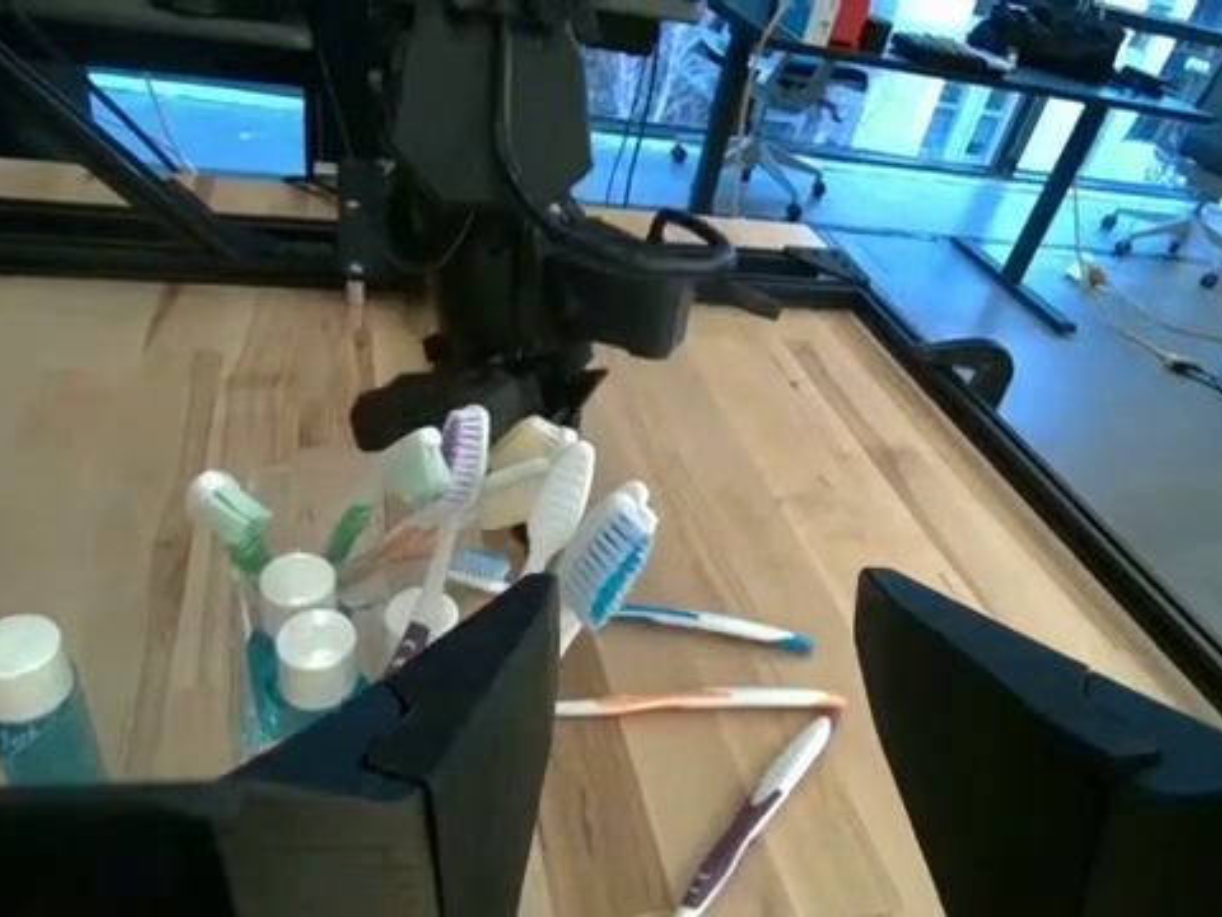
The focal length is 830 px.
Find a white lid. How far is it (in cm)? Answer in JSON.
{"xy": [19, 666], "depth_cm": 21.9}
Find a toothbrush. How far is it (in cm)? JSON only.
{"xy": [709, 699], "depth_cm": 36.4}
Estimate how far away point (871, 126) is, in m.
3.677
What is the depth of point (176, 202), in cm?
52.7
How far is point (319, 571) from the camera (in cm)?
25.5
